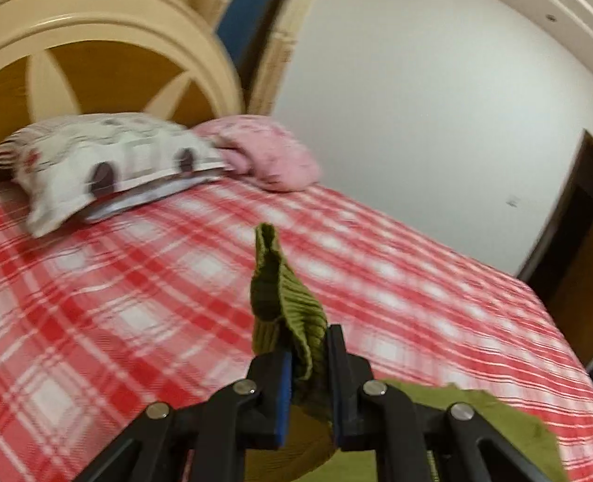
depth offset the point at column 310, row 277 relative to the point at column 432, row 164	-1263 millimeters
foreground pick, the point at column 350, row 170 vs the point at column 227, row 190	the point at column 227, row 190
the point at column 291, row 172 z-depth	954 millimeters
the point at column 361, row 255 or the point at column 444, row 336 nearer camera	the point at column 444, row 336
